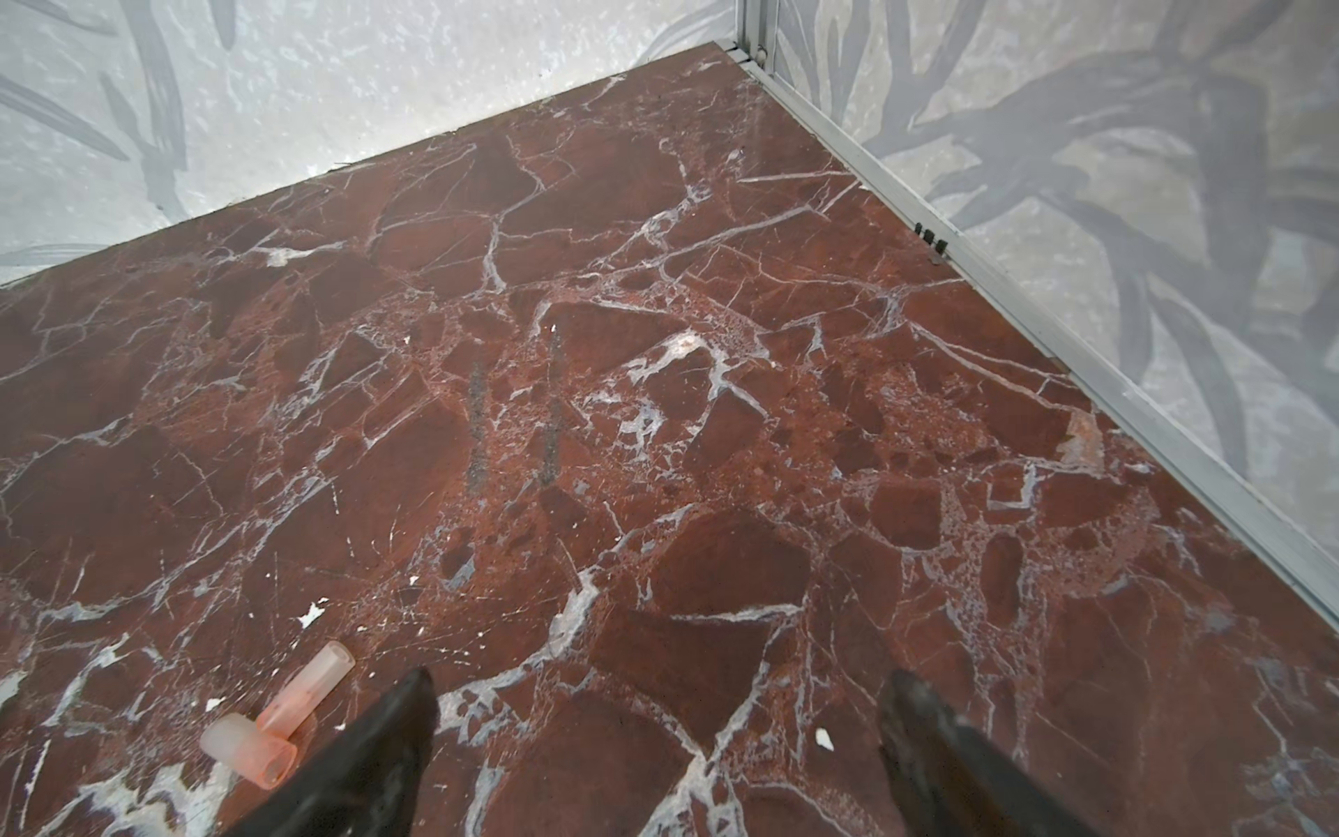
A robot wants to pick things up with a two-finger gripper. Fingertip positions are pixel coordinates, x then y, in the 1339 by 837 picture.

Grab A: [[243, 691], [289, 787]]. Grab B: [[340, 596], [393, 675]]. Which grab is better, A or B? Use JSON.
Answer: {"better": "A", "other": "misses"}

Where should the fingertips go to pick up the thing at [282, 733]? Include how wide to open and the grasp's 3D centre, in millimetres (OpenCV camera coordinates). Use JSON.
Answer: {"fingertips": [[194, 772], [378, 647]], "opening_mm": 84, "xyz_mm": [-163, 120, 212]}

